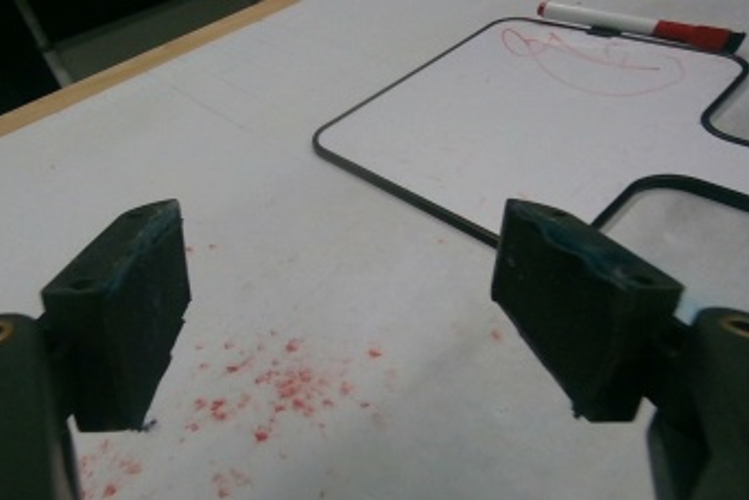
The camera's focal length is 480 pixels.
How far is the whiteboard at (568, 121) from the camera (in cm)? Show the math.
Real size ≈ 20.9 cm
Endpoints: (325, 157), (719, 99)
Size in the image = √((719 - 325)² + (157 - 99)²) = 398 px
Distance = focal length × real size / size in the image = 480 × 20.9 / 398 = 25.2 cm
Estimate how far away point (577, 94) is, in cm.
27.0
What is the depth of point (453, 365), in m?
0.170
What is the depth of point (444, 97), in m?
0.291
